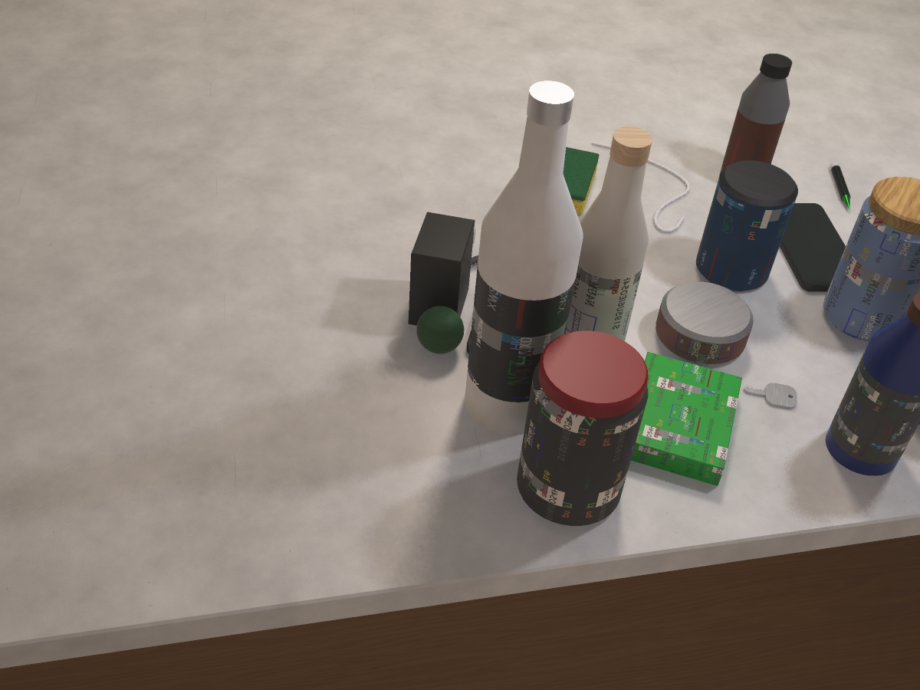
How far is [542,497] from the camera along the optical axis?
784 millimetres

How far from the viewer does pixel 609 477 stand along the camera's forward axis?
760 millimetres

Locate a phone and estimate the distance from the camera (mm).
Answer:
[812,247], 1071 mm

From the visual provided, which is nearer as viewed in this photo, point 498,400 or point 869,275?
point 498,400

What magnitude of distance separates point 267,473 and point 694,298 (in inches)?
16.60

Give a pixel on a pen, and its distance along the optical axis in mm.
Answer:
(840, 183), 1160 mm

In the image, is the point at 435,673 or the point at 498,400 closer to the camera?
the point at 498,400

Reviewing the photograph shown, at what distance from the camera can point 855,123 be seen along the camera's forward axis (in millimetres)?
1277

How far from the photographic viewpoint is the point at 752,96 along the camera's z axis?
3.550ft

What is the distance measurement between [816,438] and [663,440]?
147mm

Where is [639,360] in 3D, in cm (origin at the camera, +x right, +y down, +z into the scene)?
(12.9, 1.1, 73.9)

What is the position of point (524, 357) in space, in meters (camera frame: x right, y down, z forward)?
(0.051, 0.010, 0.803)

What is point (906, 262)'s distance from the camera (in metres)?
0.908

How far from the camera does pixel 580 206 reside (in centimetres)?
109.0

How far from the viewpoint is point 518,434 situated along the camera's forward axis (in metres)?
0.866

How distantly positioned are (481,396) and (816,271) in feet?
1.351

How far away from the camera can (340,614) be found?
0.756 metres

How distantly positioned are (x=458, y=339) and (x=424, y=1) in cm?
71.9

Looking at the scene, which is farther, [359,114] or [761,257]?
[359,114]
